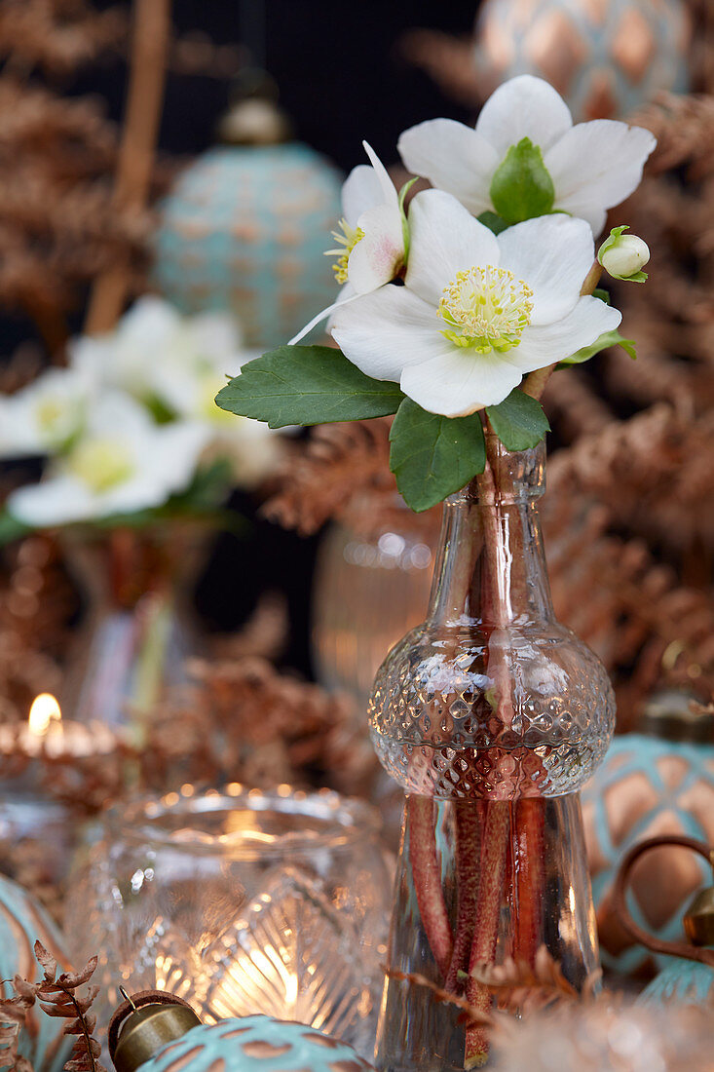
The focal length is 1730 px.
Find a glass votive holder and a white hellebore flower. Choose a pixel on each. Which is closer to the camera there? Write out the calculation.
Glass votive holder: pixel (239, 907), depth ≈ 44.9 cm
White hellebore flower: pixel (476, 308), depth ≈ 39.3 cm
Depths: 39.3 < 44.9
Closer: white hellebore flower
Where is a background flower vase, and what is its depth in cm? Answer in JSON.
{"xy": [131, 619], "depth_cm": 70.3}
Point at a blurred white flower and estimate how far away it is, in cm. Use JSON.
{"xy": [551, 132], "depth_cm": 41.2}
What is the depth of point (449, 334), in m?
0.395
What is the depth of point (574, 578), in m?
0.612
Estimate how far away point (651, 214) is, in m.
0.774
